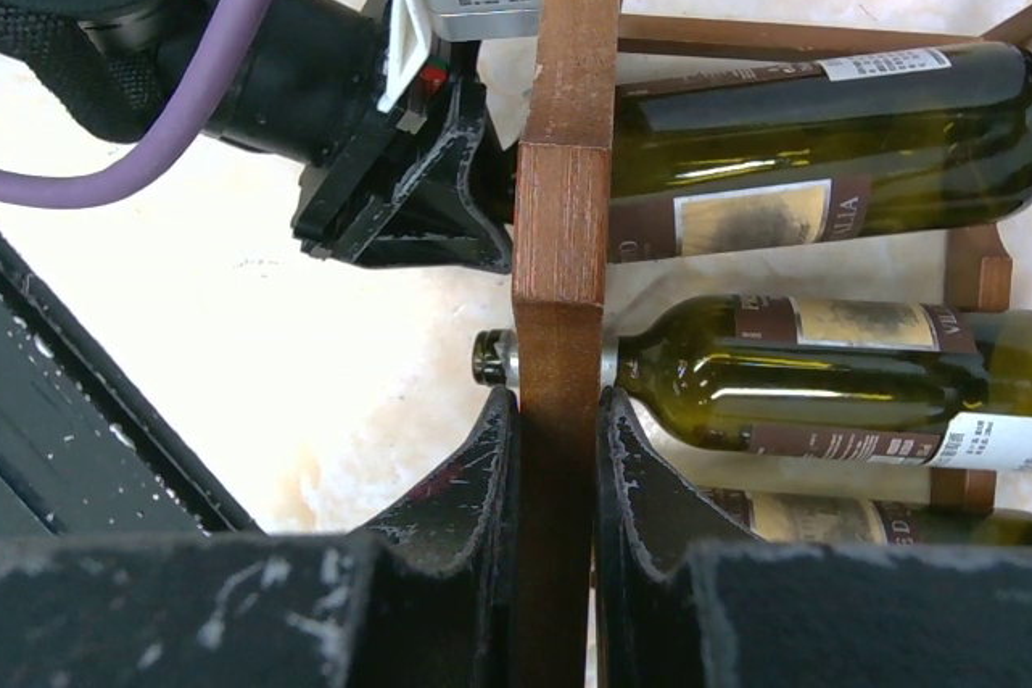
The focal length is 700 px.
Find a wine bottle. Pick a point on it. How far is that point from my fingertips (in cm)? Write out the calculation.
Where the fingertips would meet: pixel (564, 402), depth ≈ 14.9 cm
Wine bottle: pixel (765, 374), depth ≈ 29.3 cm
Ahead = object depth − fingertip depth = 29.3 − 14.9 = 14.4 cm
Right of the fingertips ≈ 8.1 cm
Down from the fingertips ≈ 0.8 cm
Straight-line distance = √(ahead² + right² + down²) = √(14.4² + 8.1² + 0.8²) = 16.5 cm
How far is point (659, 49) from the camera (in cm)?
35.3
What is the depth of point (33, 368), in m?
0.37
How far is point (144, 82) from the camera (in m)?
0.19
